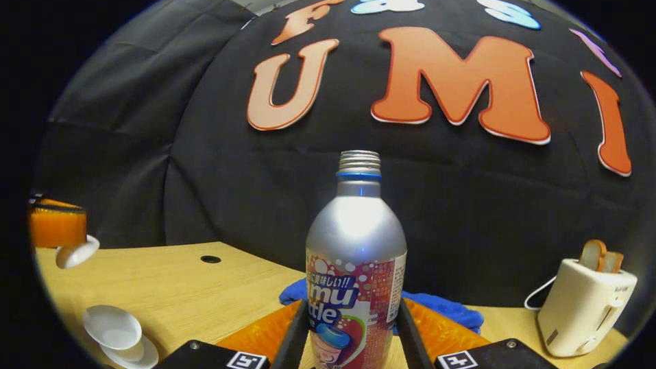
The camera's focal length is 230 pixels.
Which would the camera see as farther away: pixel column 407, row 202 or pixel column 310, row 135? Pixel column 310, row 135, by depth.
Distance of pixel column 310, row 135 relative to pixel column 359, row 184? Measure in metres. Somewhere around 0.361 m.
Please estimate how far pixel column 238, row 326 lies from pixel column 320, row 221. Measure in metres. Best guess: 0.247 m.
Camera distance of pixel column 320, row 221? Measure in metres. 0.115 m or so.
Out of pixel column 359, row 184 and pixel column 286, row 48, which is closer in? Pixel column 359, row 184 sits closer.
